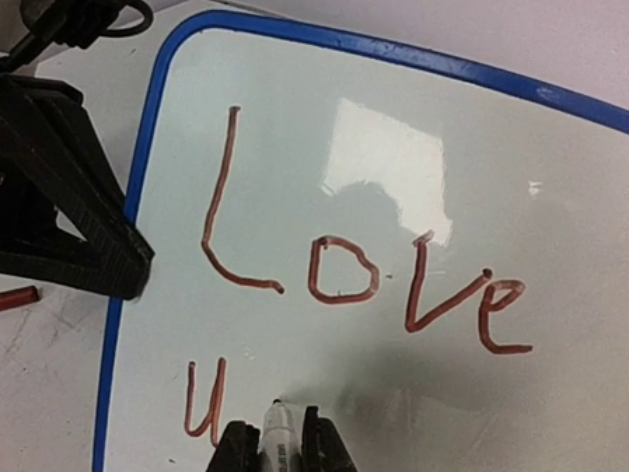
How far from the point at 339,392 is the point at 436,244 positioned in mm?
52

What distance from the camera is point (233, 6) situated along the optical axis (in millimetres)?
711

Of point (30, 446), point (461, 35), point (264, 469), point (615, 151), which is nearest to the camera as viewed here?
point (264, 469)

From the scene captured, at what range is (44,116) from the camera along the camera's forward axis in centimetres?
14.5

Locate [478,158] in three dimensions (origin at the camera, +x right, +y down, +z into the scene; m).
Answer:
(0.041, -0.018, 0.114)

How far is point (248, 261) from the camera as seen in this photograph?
139 mm

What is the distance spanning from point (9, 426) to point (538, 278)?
27.3cm

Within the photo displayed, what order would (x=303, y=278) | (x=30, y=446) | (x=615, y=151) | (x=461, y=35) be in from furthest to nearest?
(x=461, y=35), (x=30, y=446), (x=303, y=278), (x=615, y=151)

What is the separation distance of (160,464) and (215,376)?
0.053 meters

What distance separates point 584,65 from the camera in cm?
47.5

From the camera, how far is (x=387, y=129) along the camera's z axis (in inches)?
4.73

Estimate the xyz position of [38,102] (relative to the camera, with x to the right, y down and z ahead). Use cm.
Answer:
(-10.1, -4.8, 15.2)

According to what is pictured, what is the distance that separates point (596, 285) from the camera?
0.358 feet

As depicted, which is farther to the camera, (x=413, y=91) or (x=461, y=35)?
(x=461, y=35)

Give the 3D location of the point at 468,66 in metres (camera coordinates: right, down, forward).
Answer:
(0.039, -0.041, 0.111)

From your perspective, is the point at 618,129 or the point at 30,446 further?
the point at 30,446

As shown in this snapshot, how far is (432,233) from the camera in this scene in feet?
0.397

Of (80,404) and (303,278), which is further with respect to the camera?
(80,404)

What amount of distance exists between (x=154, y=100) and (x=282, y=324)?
79 millimetres

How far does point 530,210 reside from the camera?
0.368 feet

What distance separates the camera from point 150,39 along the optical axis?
1.934ft

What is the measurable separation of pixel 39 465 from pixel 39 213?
0.147 meters
